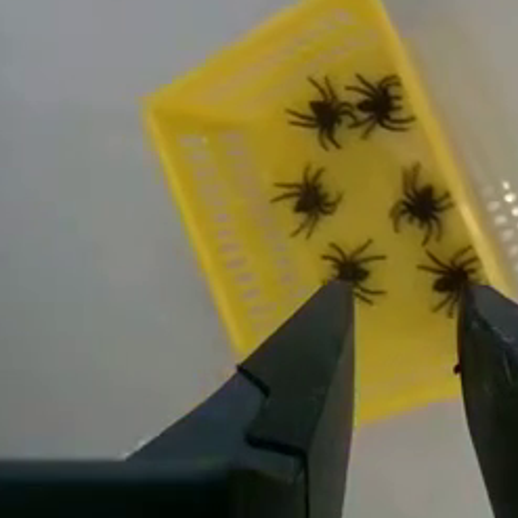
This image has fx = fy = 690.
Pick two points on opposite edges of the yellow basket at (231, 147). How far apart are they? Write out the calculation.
True size ≈ 15.2 cm
Edges: (250, 35), (412, 408)
Size in pixels = √((412 - 250)² + (408 - 35)²) = 407 px
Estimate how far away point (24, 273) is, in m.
0.40
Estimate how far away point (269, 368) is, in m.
0.07
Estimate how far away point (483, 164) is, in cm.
28.4
